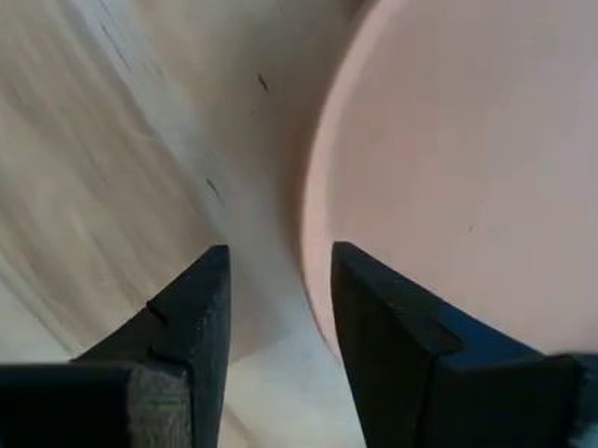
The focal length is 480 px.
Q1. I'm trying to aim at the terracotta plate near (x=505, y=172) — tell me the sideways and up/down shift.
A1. Right 7.3cm / up 0.6cm.

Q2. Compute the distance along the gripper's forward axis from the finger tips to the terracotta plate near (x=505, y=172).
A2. 4.5cm.

